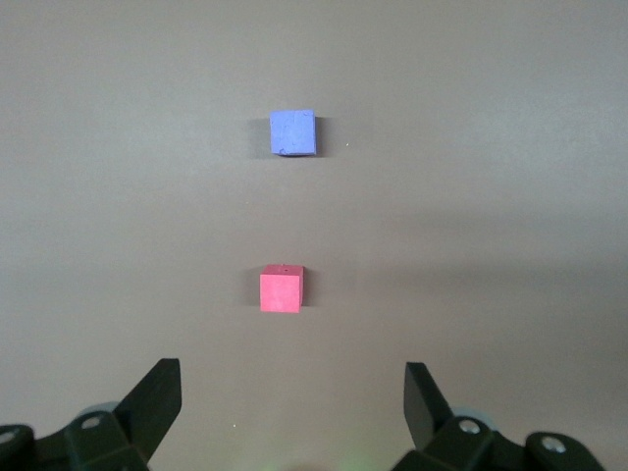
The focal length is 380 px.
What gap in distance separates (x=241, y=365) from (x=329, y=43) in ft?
1.785

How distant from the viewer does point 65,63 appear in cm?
58.7

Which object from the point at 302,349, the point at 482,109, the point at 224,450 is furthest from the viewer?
the point at 224,450

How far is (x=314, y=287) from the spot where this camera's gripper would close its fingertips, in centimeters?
46.9

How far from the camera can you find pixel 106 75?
58.8cm

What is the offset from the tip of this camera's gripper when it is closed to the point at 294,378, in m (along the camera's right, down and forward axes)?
(-0.029, 0.180, 0.500)

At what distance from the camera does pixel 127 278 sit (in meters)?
0.646

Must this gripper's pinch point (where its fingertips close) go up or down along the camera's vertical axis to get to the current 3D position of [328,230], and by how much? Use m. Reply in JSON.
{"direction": "up", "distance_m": 0.078}

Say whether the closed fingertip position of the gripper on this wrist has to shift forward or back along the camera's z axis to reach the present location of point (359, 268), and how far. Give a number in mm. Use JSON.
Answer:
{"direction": "forward", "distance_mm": 459}

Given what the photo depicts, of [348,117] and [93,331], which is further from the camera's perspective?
[93,331]

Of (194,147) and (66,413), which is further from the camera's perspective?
(66,413)

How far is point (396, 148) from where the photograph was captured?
0.588 meters

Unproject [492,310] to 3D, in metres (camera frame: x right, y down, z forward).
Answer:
(0.289, 0.117, 0.625)

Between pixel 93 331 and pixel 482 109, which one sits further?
pixel 93 331

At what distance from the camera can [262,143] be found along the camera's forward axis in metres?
0.595

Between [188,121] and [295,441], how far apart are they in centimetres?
58.2

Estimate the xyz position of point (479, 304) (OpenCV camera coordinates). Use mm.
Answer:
(268, 107, 625)

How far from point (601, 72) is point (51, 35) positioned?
0.829m

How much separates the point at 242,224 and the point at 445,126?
1.157 ft

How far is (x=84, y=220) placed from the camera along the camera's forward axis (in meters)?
0.631

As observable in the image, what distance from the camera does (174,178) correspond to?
0.611 metres

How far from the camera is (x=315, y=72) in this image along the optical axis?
0.573 metres

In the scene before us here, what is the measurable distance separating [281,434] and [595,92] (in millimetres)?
755

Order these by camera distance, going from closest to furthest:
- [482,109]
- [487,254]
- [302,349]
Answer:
[482,109]
[487,254]
[302,349]

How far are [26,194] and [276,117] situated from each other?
1.471 feet

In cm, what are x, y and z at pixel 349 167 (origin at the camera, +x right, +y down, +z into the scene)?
(5.1, -11.3, 59.6)

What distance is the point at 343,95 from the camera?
0.577 metres
